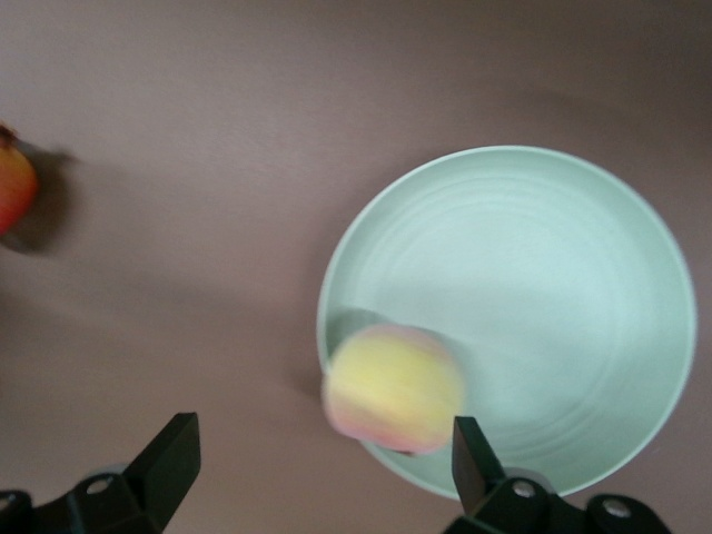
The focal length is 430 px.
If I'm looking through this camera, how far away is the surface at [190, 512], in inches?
12.8 inches.
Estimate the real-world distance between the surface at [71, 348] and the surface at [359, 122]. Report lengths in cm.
27.4 centimeters.
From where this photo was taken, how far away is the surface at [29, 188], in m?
0.291 meters.
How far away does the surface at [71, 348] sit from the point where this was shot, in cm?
32.5 centimeters.
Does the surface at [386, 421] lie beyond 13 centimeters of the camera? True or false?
True.
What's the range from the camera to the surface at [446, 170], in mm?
269 millimeters.
